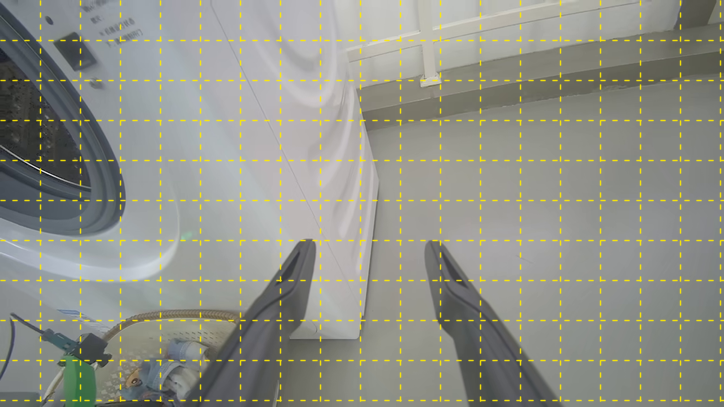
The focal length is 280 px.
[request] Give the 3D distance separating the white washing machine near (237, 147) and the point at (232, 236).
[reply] 4.3 in.
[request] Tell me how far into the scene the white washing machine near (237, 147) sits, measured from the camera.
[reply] 8.6 in.
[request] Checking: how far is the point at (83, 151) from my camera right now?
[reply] 10.0 in.
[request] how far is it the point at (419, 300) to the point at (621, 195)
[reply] 18.7 in.
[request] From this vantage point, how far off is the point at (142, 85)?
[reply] 7.4 in.
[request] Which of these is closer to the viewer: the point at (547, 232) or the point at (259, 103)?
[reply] The point at (259, 103).
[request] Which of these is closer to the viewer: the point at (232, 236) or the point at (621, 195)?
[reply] The point at (232, 236).
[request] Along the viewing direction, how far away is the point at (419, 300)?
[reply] 20.0 in.
